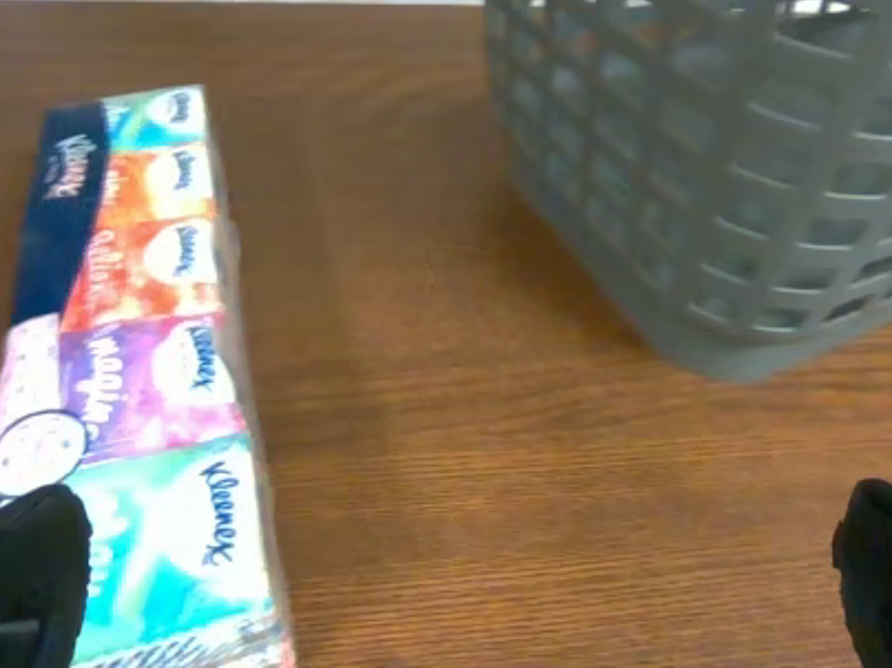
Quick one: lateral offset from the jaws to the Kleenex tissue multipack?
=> Left: 10.7 centimeters.
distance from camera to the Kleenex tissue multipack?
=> 20.9 centimeters.
